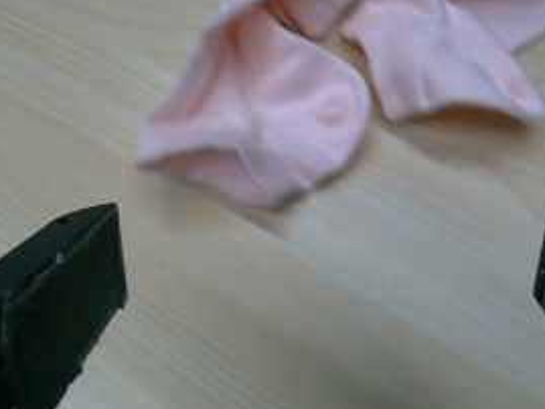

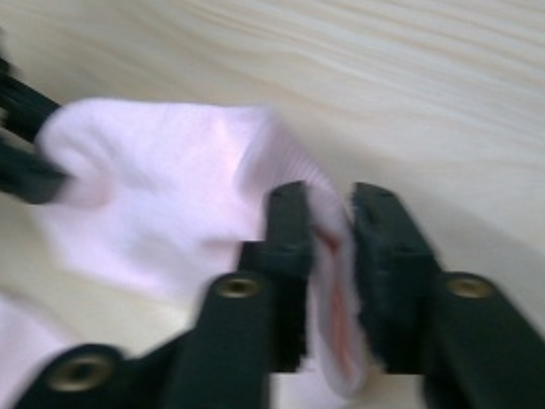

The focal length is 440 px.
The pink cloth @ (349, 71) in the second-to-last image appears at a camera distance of 19.6 centimeters.
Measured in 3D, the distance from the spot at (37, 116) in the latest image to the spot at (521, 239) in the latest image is 19.3 centimeters.
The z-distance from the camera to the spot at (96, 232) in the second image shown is 19.1 centimeters.
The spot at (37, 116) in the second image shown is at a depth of 19.1 centimeters.
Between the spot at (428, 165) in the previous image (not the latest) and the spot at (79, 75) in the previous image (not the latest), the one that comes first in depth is the spot at (428, 165) in the previous image (not the latest).
